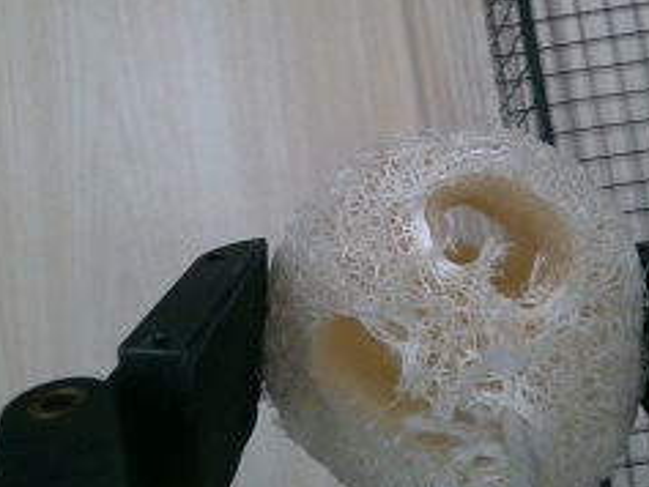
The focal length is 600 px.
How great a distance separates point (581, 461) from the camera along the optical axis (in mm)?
79

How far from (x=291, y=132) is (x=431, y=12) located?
0.272ft

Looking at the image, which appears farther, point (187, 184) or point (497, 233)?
point (187, 184)

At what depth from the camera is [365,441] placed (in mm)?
83

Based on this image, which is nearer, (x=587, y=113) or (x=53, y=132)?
(x=587, y=113)

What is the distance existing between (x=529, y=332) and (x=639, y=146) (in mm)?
207

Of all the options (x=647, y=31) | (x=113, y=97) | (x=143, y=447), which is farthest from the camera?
(x=113, y=97)

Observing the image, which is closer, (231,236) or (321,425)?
(321,425)

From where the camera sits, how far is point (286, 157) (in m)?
0.268

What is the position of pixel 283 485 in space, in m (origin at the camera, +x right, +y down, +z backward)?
(-0.017, 0.104, -0.260)

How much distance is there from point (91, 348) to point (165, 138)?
9.9 centimetres

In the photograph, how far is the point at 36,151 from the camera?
0.931ft

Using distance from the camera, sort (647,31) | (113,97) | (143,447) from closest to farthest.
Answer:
1. (143,447)
2. (647,31)
3. (113,97)

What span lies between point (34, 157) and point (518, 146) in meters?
0.255

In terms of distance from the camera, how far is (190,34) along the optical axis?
0.910 ft

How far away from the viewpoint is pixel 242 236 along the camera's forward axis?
26.8cm

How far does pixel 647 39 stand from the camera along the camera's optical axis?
24.8cm

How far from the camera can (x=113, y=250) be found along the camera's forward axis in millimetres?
276

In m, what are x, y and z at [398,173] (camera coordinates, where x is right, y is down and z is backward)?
(0.011, -0.010, -0.086)

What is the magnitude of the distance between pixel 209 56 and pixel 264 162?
5.6 cm

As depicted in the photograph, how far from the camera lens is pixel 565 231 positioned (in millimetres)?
81

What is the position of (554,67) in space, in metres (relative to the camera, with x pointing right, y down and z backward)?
(0.102, -0.078, -0.253)

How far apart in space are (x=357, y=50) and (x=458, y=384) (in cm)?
21.5
